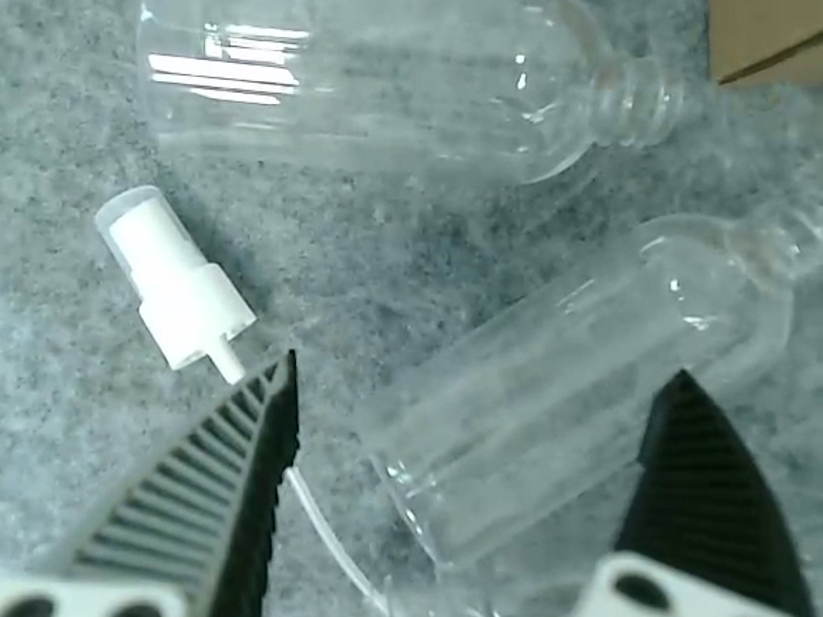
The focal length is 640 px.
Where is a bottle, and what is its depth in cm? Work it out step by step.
Pixel: (349, 66)
Endpoints: (140, 51), (679, 87)
Size in the image = √((679 − 140)² + (87 − 51)²) = 540 px
Actual size ≈ 13.6 cm
Depth = focal length × actual size ÷ size in the image = 640 × 13.6 ÷ 540 = 16.1 cm
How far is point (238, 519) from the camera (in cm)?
9.0
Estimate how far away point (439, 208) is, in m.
0.163
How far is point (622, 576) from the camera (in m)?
0.077
